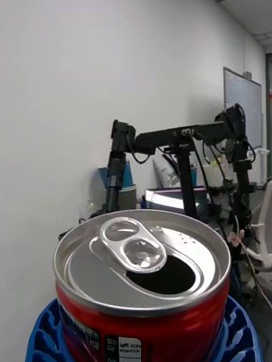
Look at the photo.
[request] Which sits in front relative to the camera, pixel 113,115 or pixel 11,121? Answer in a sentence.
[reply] Pixel 11,121 is the nearer one.
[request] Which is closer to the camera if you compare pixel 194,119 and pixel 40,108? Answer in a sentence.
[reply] Pixel 40,108 is closer to the camera.
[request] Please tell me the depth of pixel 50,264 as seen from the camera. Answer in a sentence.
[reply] I'd estimate 1.57m.
